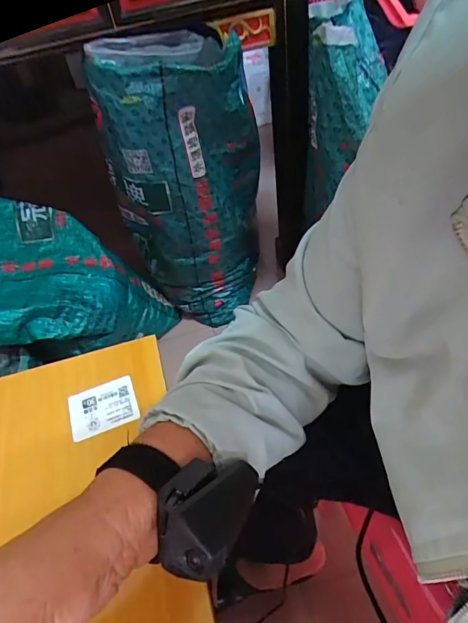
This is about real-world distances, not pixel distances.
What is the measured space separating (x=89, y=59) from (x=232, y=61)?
0.216 metres

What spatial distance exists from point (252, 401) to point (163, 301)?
82.1 cm

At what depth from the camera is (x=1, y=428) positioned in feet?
1.279

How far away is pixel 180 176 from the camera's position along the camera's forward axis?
79.4 cm

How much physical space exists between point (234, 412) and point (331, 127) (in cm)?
57.7

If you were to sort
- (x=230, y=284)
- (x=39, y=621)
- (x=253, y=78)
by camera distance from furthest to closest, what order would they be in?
(x=253, y=78) → (x=230, y=284) → (x=39, y=621)

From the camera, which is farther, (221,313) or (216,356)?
(221,313)

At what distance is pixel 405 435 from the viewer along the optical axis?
0.251 m

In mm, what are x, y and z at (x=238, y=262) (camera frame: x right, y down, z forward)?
(11, -119, 1052)

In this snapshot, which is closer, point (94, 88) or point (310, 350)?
point (310, 350)

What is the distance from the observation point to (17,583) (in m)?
0.187

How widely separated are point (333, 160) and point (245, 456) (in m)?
0.620

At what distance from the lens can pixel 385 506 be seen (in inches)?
16.92

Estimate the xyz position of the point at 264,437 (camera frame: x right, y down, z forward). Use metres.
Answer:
(0.020, 0.083, 0.286)

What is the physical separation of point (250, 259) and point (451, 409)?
904 millimetres

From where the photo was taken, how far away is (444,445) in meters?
0.228

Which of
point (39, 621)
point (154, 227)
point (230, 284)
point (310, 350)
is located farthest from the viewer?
point (230, 284)

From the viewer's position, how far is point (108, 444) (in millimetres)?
370

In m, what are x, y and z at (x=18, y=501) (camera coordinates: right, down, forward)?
(-0.172, 0.152, 0.348)

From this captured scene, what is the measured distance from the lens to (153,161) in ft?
2.476

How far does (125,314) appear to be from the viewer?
922 mm

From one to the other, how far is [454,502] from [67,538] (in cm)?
18.9

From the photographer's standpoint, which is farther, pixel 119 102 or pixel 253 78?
pixel 253 78
